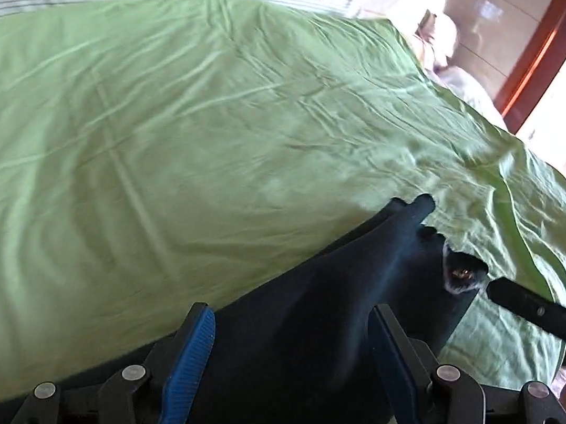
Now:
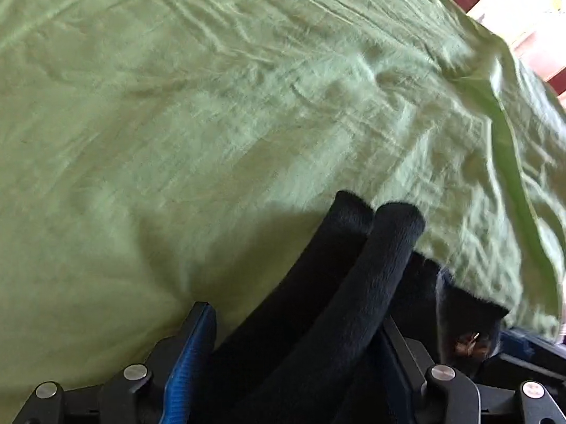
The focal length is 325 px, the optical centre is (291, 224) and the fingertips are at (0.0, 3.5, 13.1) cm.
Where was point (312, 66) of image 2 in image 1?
[378, 149]
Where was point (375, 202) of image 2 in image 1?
[409, 201]
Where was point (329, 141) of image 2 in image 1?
[385, 184]
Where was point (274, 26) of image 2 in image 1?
[357, 127]
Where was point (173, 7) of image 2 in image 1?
[306, 109]
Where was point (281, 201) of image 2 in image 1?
[361, 202]
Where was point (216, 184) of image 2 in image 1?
[330, 189]
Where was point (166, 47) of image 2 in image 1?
[304, 128]
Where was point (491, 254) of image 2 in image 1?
[487, 256]
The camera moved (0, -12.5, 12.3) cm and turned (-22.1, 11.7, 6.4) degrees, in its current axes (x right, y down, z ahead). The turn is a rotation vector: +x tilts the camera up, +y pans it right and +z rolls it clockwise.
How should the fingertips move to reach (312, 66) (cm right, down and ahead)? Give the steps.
Match in image 1: (378, 149)
Lens distortion: too large to triangulate
Estimated depth ≈ 19.1 cm
Right of the camera ≈ 1.3 cm
Down from the camera ≈ -10.2 cm
Offset = (right, down, depth) − fingertips = (1.3, -10.2, 19.1) − (0.0, 3.5, 13.1) = (1.3, -13.7, 6.0) cm
If I closed now, would that point be between the fingertips? no
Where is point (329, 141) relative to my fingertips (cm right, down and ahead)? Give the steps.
Match in image 1: (385, 184)
Lens distortion: small
Without the rotation = (385, 184) rotated by (22.1, -11.7, -6.4) degrees = (310, 39)
Shift in y = 39 − 141 = -102 px
Pixels from centre = 39 − 224 = -185 px
Depth = (focal length × move down − pixels from centre × move ahead) ÷ shift = (325 × (-12.5) − (-185) × 12.3) ÷ (-102) = (-4062.5 − (-2275.5)) ÷ (-102) = -1787 ÷ (-102) = 17.5 cm
Right of the camera = (x − centre x) × depth ÷ focal length = (329 − 291) × 17.5 ÷ 325 = 2.0 cm
Down from the camera = (y − centre y) × depth ÷ focal length = (141 − 224) × 17.5 ÷ 325 = -4.5 cm
Offset = (right, down, depth) − fingertips = (2.0, -4.5, 17.5) − (0.0, 3.5, 13.1) = (2.0, -8.0, 4.4) cm
If I closed now, would that point be between the fingertips? no
